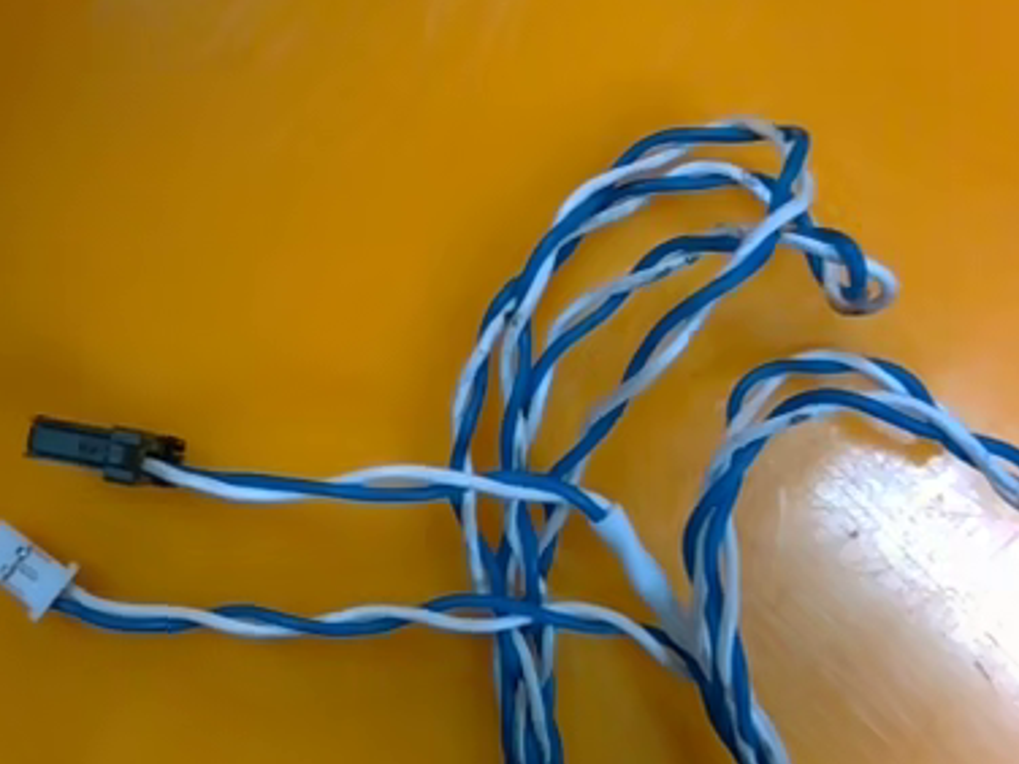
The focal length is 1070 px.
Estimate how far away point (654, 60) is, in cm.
9.3
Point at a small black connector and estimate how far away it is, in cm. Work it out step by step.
Pixel: (115, 456)
Endpoints: (27, 443), (178, 463)
Size in the image = sqrt((178 - 27)^2 + (463 - 443)^2) = 152 px
Actual size ≈ 1.3 cm
Depth = focal length * actual size / size in the image = 1070 * 1.3 / 152 = 9.2 cm
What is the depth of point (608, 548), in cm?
9.8
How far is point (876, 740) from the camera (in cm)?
10.2
